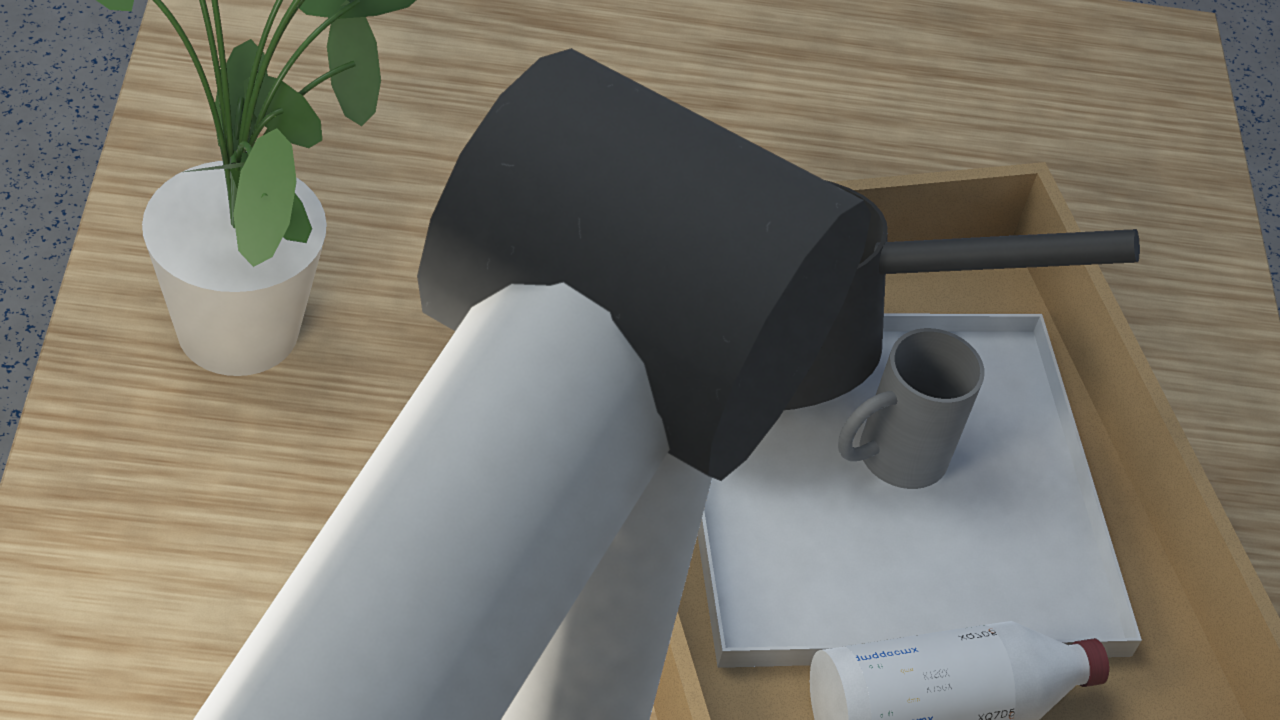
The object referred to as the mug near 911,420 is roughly 0.4 ft long.
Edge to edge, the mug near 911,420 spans 0.2 ft.
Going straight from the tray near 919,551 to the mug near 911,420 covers 0.3 ft.
